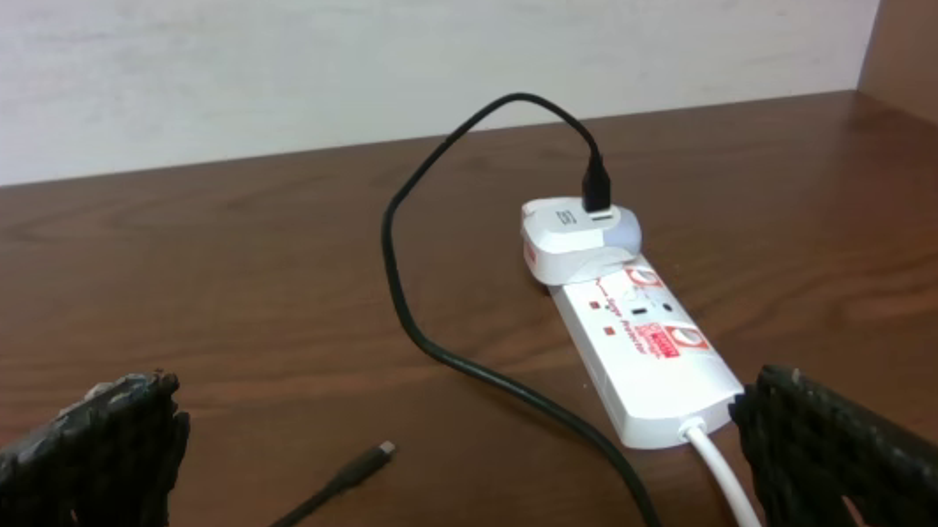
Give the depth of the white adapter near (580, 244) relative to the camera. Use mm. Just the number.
340
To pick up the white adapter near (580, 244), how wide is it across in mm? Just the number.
70
